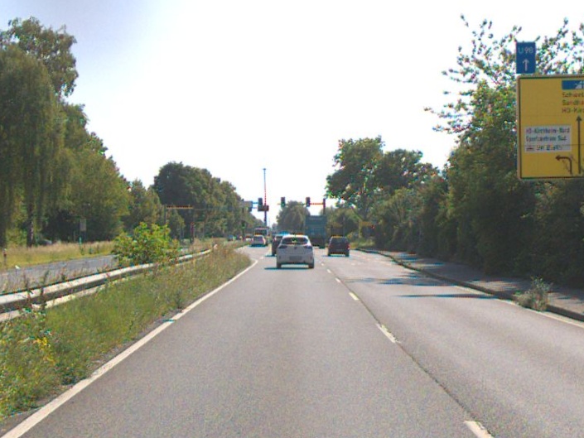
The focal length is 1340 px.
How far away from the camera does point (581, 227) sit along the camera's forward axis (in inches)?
1483

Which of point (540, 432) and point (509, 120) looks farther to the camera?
point (509, 120)

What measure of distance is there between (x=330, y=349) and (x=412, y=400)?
17.5ft

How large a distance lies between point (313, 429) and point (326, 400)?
6.21 ft

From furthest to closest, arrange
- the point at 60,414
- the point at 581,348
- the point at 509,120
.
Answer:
the point at 509,120 → the point at 581,348 → the point at 60,414

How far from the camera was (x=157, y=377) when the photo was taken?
46.5 ft

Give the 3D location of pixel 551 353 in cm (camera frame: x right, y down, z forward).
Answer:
(345, 170, 1769)

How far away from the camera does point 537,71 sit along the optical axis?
163ft

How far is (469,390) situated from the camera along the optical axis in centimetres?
1329

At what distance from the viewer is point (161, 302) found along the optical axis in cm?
2388

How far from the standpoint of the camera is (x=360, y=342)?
18.8 m

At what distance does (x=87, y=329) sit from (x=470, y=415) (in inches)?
238

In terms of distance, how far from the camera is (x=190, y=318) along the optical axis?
2449cm

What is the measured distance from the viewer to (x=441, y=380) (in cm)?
1413

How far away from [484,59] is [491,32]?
1.08m

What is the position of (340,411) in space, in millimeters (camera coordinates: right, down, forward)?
(425, 1601, 11685)

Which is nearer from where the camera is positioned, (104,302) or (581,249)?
(104,302)

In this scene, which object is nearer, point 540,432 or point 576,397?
point 540,432

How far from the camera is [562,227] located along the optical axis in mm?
38174

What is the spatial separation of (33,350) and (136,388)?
120 cm

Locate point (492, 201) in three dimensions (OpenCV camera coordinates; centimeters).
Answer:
(752, -61, 5004)

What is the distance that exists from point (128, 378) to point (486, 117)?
35.6 m

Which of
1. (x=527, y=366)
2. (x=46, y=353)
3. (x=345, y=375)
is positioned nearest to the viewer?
(x=46, y=353)
